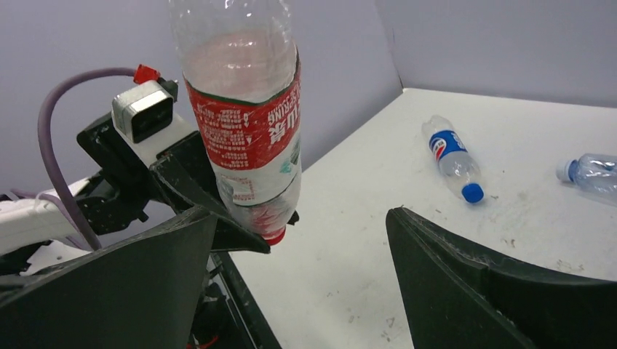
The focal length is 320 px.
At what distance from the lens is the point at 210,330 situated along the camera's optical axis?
1.755ft

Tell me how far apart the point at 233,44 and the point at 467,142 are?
645 millimetres

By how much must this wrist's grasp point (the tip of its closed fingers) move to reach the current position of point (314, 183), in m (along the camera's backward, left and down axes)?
(-0.646, -0.024, 0.006)

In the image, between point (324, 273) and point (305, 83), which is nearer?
point (324, 273)

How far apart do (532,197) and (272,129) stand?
1.653 ft

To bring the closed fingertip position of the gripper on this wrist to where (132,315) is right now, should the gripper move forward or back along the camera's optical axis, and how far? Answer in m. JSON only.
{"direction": "back", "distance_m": 0.070}

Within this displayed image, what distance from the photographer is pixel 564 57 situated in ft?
1.889

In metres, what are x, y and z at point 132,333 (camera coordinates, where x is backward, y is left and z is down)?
(-0.080, 0.044, 0.041)

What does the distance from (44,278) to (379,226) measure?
1.854ft

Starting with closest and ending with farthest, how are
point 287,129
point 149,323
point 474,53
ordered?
point 149,323 < point 287,129 < point 474,53

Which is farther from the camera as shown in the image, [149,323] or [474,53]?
[474,53]

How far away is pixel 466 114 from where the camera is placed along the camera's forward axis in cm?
73.4

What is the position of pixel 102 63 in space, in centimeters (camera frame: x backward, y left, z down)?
(-60.9, 39.7, -21.6)

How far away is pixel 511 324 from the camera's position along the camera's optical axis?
0.203 ft

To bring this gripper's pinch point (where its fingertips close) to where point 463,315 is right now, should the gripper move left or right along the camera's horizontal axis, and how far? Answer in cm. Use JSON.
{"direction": "right", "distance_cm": 4.3}

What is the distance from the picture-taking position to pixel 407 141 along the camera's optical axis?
2.485 feet

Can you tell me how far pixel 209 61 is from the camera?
13.2 cm

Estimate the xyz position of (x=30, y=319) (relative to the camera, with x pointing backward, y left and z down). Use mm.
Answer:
(-52, 46, 24)

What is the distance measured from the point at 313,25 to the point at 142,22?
15.37 inches

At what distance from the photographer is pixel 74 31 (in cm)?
57.6

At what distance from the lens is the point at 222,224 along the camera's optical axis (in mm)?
275

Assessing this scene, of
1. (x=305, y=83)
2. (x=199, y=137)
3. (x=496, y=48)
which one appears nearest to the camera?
(x=199, y=137)

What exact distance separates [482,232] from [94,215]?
1.753 feet

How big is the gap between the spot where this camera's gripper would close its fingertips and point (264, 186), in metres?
0.051

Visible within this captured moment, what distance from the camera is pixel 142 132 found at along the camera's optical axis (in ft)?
0.889

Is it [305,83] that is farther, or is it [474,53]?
[305,83]

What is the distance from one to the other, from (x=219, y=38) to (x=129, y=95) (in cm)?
16.9
